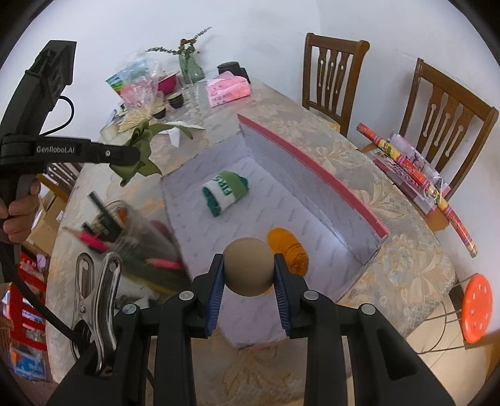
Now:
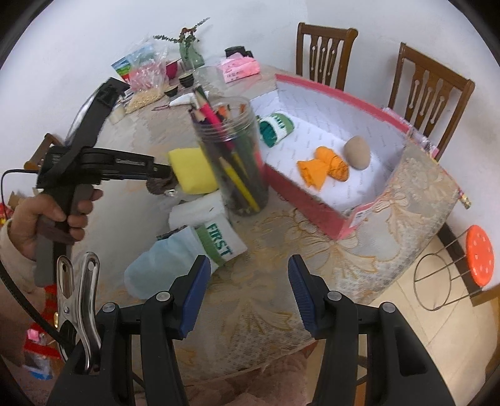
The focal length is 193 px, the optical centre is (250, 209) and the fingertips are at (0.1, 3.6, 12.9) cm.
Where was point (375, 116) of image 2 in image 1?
[343, 197]
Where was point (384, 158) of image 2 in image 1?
[354, 248]
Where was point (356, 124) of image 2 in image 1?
[322, 198]
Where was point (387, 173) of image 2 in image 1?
[351, 273]
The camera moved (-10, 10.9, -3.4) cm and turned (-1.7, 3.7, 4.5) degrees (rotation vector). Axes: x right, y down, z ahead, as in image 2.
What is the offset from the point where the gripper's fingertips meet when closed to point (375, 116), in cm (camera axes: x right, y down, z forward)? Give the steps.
Match in image 1: (343, 197)
Lens distortion: too large to triangulate
Depth ≈ 20.4 cm
Right of the camera ≈ 17.6 cm
Down from the camera ≈ -13.1 cm
From the fingertips = (right, down, depth) - fingertips = (17.6, -13.1, 20.4) - (0.1, 3.6, 12.9) = (17.5, -16.7, 7.5) cm
Would closing now pinch that exact spot? no
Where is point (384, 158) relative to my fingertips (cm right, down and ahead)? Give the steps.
Match in image 1: (354, 248)
Lens distortion: too large to triangulate
Depth ≈ 23.6 cm
Right of the camera ≈ 20.7 cm
Down from the camera ≈ -8.0 cm
From the fingertips = (right, down, depth) - fingertips = (20.7, -8.0, 23.6) - (0.1, 3.6, 12.9) = (20.6, -11.6, 10.7) cm
Would closing now pinch that exact spot? no
